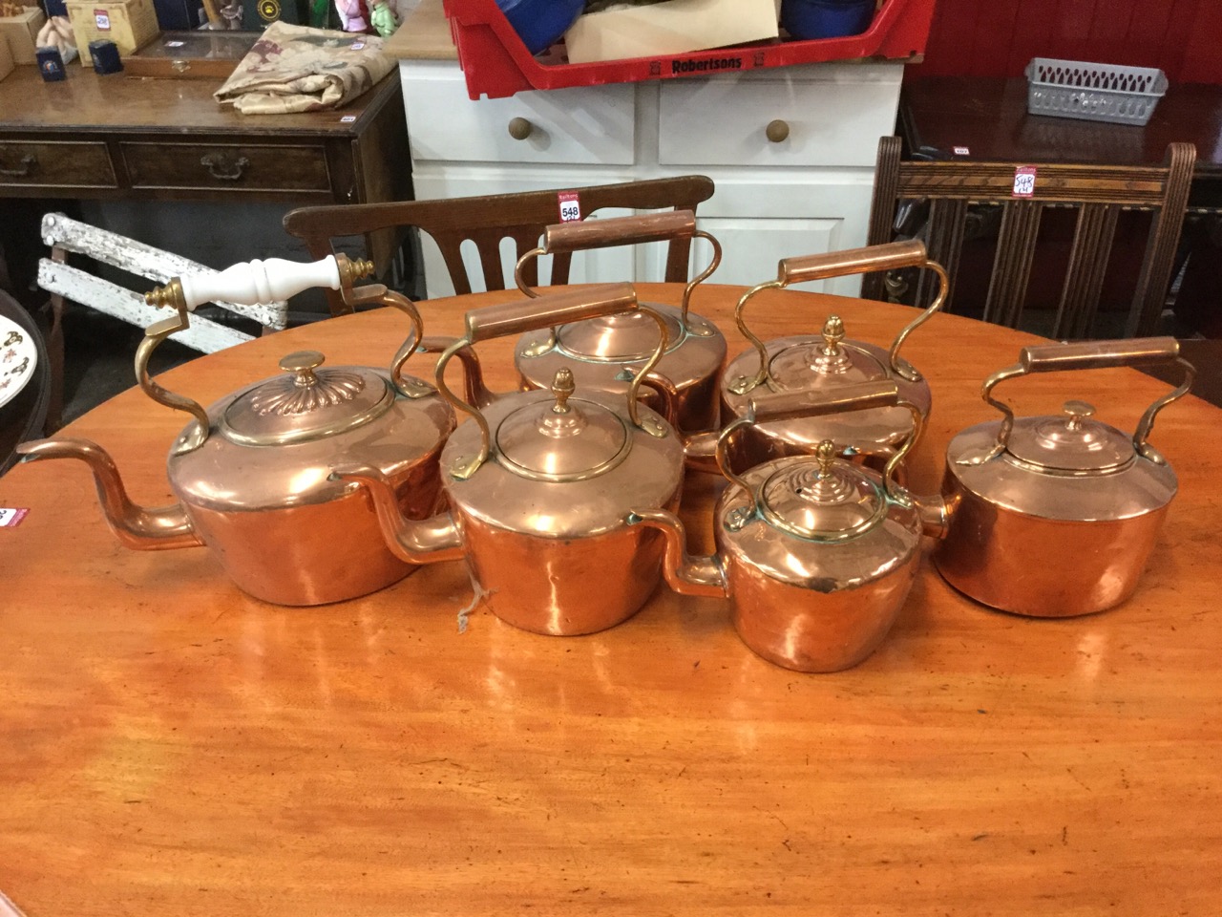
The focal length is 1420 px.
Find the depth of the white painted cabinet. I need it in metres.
~2.21 m
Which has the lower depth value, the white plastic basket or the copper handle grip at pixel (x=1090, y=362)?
the copper handle grip
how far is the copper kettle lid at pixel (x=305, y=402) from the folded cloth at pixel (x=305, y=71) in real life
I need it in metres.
~1.23 m
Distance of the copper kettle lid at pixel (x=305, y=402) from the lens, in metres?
~1.19 m
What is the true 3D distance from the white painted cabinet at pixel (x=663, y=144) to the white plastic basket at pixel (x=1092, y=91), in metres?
~0.67 m
